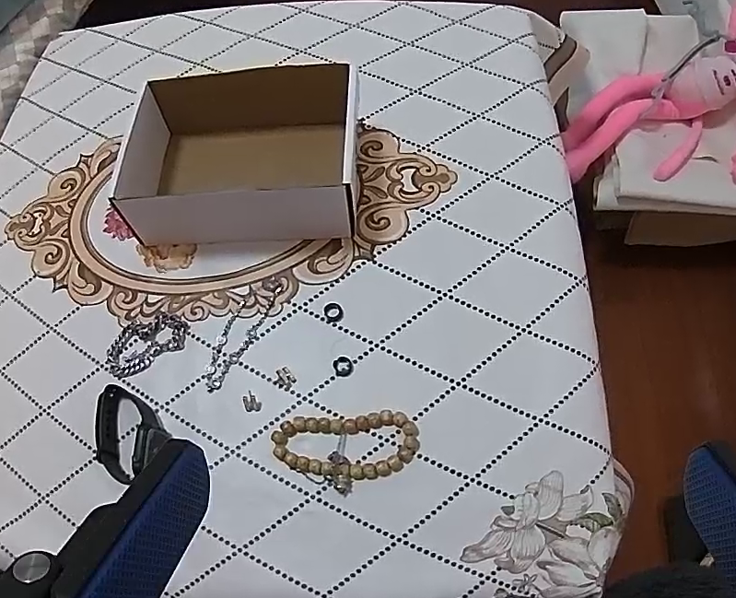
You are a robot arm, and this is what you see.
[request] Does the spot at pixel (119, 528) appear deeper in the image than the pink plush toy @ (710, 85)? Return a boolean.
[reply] false
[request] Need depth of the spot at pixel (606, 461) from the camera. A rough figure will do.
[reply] approximately 36 centimetres
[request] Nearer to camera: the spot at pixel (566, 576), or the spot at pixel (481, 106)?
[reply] the spot at pixel (566, 576)
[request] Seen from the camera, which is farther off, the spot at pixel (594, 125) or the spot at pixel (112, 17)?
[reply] the spot at pixel (112, 17)
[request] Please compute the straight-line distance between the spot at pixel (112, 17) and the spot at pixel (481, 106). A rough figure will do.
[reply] approximately 120 centimetres
